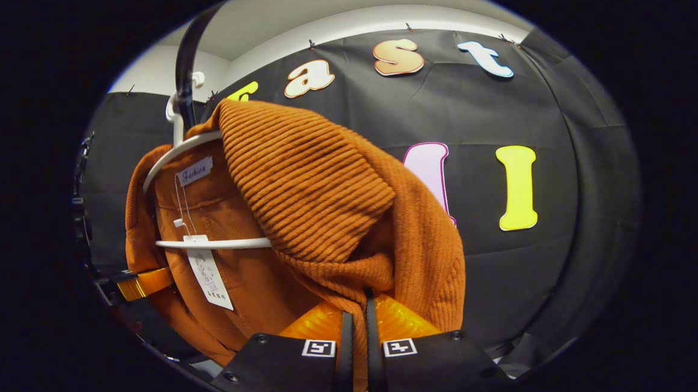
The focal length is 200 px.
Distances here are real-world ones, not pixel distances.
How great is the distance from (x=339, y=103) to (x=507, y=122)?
23.00 inches

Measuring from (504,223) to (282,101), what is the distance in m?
0.943

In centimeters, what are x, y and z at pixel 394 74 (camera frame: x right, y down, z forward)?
(15.5, -49.9, 53.9)

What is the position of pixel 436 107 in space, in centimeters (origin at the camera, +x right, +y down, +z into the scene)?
(27.1, -32.1, 49.5)

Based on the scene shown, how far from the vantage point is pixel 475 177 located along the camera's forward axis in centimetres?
44.0

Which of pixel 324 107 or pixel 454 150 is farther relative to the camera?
pixel 324 107

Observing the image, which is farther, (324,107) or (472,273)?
(324,107)

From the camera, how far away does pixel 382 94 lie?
553mm

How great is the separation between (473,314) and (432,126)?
2.283 feet

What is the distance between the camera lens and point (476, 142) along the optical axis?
0.448 meters

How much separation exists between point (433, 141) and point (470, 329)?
74.0cm

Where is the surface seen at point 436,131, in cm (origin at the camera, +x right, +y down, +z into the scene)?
(25.6, -22.0, 49.6)

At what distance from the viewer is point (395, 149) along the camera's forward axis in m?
0.533

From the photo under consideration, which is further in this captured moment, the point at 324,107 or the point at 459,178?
the point at 324,107

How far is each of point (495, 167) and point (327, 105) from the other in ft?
1.961

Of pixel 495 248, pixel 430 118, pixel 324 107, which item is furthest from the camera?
pixel 324 107

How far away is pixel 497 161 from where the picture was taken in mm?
417

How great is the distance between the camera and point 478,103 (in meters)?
0.444

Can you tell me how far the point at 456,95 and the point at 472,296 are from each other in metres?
0.727

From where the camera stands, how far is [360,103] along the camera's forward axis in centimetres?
57.8

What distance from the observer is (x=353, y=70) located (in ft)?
1.935

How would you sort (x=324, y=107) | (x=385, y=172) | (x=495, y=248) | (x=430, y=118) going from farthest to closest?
(x=324, y=107) → (x=430, y=118) → (x=495, y=248) → (x=385, y=172)

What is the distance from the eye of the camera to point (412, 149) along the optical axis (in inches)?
20.06
